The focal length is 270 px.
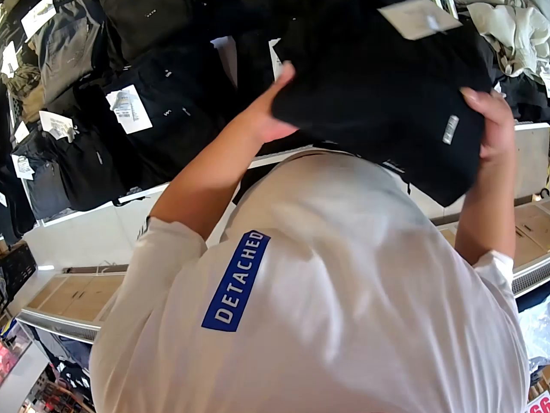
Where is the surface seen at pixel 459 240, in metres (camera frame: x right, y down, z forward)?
(0.304, 0.058, 0.358)

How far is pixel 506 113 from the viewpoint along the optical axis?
199 mm

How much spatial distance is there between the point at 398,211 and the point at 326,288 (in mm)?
155

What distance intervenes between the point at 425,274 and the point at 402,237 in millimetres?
59

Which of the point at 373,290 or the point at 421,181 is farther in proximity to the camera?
the point at 421,181

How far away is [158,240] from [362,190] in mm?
277

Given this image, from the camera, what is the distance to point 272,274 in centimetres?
23.5

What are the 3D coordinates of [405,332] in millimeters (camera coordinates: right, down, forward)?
(114, 112, 195)

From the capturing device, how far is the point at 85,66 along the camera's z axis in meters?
0.472

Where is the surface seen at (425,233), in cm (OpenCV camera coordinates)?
(18.4, 3.4, 28.8)

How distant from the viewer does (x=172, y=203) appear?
1.235 ft

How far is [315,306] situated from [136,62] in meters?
0.578

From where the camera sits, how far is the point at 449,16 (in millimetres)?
212

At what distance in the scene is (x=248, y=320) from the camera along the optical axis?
197mm

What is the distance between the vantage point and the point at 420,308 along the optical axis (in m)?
0.211

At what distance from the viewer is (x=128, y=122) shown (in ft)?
1.785

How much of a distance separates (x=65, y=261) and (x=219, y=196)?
248.9 cm

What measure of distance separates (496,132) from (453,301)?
19.8cm

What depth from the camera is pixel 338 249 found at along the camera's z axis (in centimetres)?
27.5

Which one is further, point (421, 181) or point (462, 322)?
point (421, 181)
